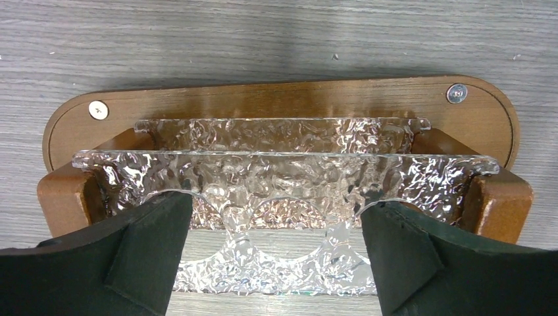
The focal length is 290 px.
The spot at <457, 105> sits 0.170 metres from the camera.
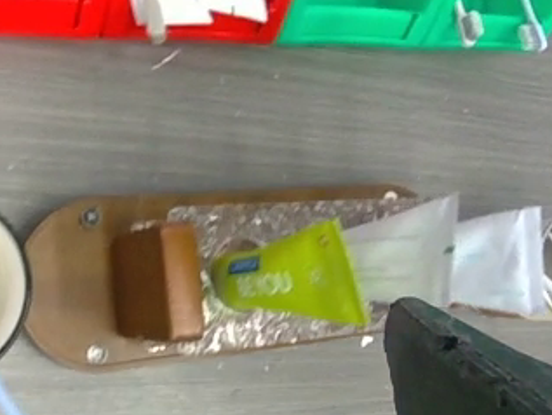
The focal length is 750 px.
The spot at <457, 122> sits 0.615 metres from the camera.
